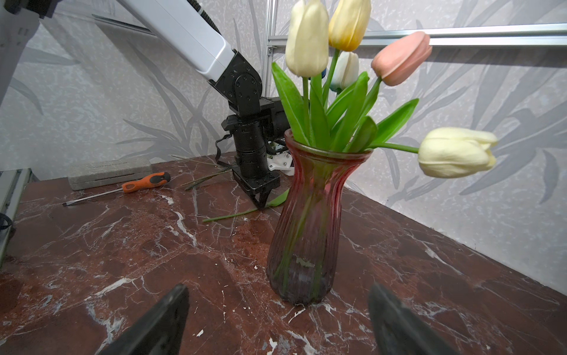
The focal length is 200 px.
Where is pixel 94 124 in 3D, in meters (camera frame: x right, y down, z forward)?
(-0.511, -0.143, 0.561)

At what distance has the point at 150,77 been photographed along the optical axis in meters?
0.605

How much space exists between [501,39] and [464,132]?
412 millimetres

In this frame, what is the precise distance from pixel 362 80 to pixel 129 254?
0.396 meters

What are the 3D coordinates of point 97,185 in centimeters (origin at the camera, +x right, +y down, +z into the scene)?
(-42.1, 1.4, 47.0)

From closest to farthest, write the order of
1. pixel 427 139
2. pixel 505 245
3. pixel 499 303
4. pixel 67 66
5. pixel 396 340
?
pixel 396 340, pixel 427 139, pixel 499 303, pixel 505 245, pixel 67 66

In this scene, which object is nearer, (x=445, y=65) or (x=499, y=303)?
(x=499, y=303)

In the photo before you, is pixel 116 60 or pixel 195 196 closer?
pixel 195 196

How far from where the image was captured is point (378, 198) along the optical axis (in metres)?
0.619

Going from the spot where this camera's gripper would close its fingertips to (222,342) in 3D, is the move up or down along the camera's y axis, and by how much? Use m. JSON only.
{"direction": "down", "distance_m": 0.129}

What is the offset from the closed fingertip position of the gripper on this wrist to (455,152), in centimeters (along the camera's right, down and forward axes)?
(12.6, -6.8, 4.4)

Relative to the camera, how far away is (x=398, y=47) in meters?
0.173

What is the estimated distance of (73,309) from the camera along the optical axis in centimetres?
24.5

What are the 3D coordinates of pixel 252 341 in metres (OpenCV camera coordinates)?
(-0.029, 0.182, 0.239)

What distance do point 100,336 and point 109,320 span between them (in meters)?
0.016

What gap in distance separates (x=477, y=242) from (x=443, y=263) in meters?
0.164

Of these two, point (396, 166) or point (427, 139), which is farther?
point (396, 166)

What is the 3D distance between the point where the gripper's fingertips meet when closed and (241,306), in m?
0.216

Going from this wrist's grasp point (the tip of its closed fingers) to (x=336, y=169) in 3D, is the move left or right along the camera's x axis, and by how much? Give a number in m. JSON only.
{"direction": "right", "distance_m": 0.061}

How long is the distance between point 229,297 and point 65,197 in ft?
1.402

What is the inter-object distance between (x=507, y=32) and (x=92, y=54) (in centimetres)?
90.0

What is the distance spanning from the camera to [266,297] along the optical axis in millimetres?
288

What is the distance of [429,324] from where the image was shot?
283 mm

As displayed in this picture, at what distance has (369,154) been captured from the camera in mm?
194

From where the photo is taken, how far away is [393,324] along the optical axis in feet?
0.243

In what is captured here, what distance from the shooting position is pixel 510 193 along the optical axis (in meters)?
0.420

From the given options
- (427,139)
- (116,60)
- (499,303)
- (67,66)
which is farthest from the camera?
(116,60)
